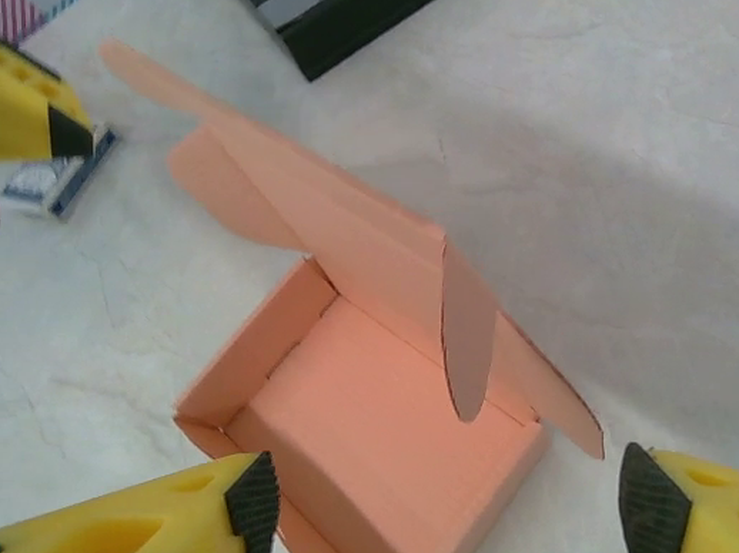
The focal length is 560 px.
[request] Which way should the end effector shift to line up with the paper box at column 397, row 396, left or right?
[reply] Left, as far as I can tell.
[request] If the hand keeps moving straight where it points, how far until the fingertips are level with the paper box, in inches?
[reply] About 6.4 in.
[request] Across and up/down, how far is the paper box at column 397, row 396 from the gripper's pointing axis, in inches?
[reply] Shift 1.0 in to the left and 4.4 in down.
